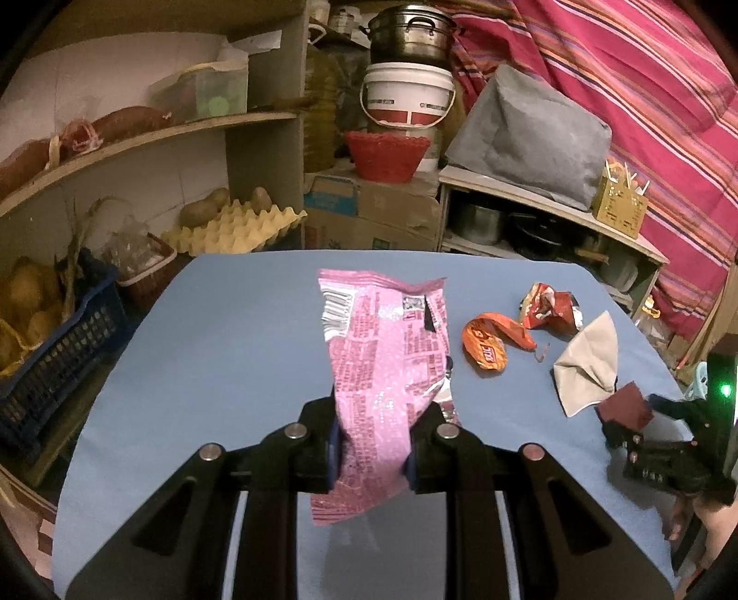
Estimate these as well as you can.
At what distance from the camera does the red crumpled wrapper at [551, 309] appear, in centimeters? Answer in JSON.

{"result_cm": 26.9}

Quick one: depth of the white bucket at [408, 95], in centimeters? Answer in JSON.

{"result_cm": 68.2}

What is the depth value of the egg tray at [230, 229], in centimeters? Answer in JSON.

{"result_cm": 58.9}

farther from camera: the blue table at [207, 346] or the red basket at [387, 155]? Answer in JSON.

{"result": "red basket"}

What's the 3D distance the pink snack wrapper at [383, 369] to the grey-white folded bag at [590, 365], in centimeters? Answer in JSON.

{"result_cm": 26.3}

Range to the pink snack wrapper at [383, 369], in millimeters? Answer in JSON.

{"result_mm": 90}

